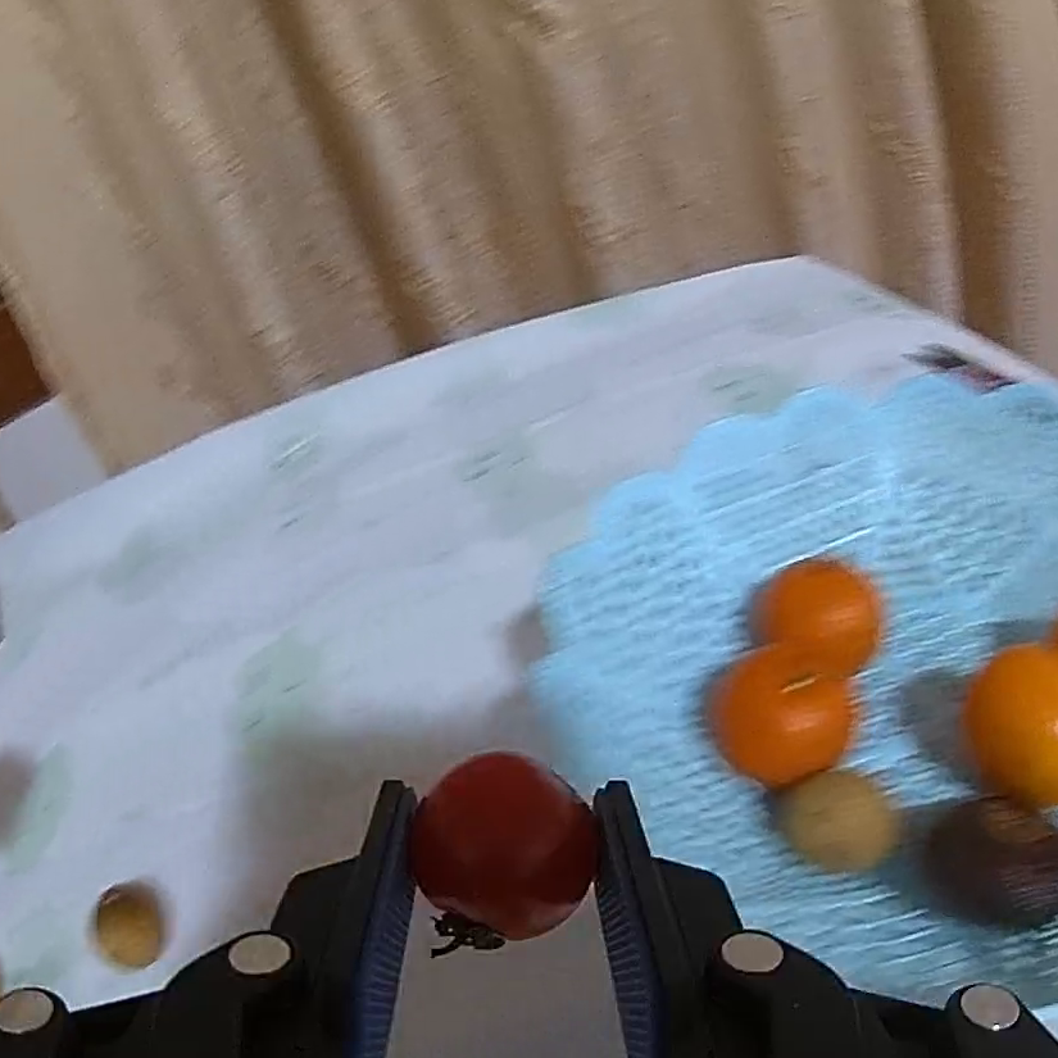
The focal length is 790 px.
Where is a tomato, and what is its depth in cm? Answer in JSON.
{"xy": [503, 848], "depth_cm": 10.7}
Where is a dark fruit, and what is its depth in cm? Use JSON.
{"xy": [1002, 866], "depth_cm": 13.5}
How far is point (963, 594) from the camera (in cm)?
22.9
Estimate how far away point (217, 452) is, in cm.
47.8
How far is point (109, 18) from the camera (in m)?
0.436
